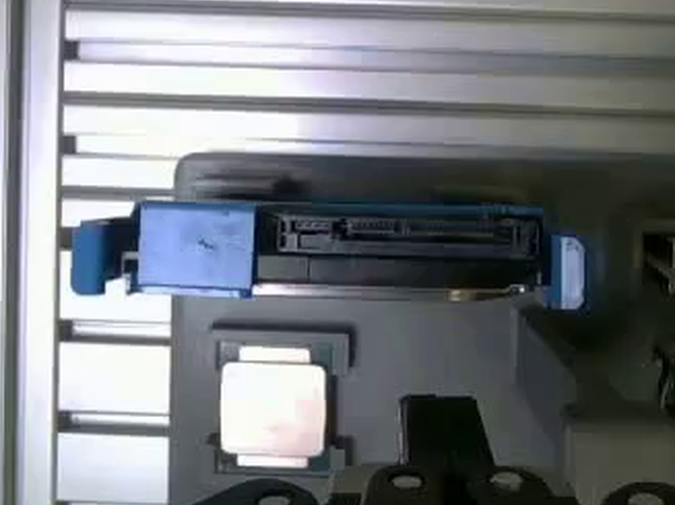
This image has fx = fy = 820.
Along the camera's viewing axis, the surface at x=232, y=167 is 34 centimeters out.
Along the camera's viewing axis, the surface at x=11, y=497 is 37 centimeters out.
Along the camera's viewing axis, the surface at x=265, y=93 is 34 centimeters out.
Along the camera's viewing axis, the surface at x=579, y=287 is 18 centimeters out.
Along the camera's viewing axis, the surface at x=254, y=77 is 34 centimeters out.
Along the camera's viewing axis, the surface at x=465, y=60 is 33 centimeters out.
